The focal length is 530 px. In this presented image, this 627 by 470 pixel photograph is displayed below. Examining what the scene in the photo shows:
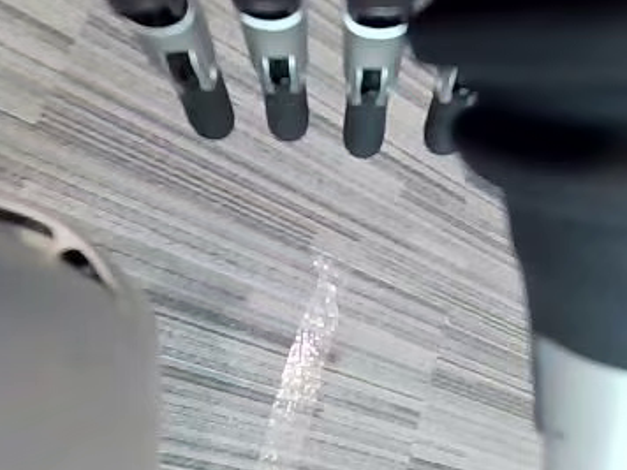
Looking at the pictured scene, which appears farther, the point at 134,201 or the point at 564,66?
the point at 134,201

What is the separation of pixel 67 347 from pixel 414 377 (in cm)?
48.1

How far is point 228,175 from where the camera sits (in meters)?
0.520

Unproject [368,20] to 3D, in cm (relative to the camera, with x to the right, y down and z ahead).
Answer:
(1.4, -5.2, 13.1)

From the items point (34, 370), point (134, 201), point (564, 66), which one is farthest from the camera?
point (134, 201)

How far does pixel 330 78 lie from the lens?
573 mm

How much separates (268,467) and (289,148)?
12.42 inches

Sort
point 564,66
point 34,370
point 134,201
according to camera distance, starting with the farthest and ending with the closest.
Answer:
point 134,201 > point 34,370 > point 564,66

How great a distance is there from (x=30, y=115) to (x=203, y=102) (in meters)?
0.355

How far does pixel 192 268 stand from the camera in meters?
0.500

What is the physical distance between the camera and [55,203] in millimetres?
465

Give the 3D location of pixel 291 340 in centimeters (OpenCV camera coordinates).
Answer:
(-2.1, 10.6, 52.7)

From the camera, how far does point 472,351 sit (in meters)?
0.604

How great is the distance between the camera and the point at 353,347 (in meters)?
0.551

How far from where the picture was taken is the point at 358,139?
18.4 centimetres

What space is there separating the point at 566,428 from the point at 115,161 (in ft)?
1.581

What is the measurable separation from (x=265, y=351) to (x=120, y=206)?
0.187m

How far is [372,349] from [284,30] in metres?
0.456

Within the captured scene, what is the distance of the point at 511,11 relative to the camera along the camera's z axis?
5.6 centimetres

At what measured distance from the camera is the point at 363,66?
148mm

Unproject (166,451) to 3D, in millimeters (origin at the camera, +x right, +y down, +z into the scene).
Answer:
(-131, 195, 478)

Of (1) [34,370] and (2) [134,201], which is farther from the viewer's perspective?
(2) [134,201]

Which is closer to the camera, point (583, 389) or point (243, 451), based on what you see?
point (583, 389)
